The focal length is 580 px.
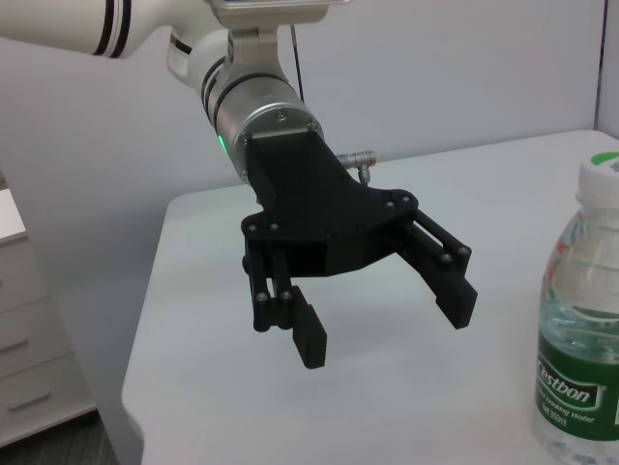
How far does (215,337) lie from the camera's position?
0.49 metres

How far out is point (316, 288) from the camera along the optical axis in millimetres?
543

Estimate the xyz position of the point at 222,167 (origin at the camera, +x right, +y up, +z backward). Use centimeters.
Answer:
(-12.7, 9.1, -79.6)

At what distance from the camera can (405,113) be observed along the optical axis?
0.80 m

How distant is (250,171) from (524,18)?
22.66 inches

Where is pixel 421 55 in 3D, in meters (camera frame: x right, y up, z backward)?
(0.136, 0.231, -0.762)

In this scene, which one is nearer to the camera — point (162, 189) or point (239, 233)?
point (239, 233)

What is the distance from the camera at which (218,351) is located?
18.74 inches

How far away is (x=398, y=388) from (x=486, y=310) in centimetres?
11.6

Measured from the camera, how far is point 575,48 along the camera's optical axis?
0.78 m

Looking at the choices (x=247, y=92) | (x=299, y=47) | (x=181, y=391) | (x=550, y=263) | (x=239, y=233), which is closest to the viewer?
(x=550, y=263)

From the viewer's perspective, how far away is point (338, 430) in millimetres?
383

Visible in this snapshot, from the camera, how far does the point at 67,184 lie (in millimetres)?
780

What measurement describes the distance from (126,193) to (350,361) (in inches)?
18.68

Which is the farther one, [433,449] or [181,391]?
[181,391]

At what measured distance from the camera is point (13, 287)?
3.963 feet

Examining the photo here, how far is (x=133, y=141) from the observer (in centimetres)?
76.2

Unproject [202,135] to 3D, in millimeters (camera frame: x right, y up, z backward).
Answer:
(-149, 130, -772)

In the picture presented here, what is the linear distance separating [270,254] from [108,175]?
0.57m

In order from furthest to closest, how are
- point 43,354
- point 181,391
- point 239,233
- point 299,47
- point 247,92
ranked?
1. point 43,354
2. point 299,47
3. point 239,233
4. point 181,391
5. point 247,92

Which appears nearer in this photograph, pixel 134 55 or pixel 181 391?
pixel 181 391

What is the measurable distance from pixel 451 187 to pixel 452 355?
314 mm

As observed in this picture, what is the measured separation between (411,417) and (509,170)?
1.443 ft
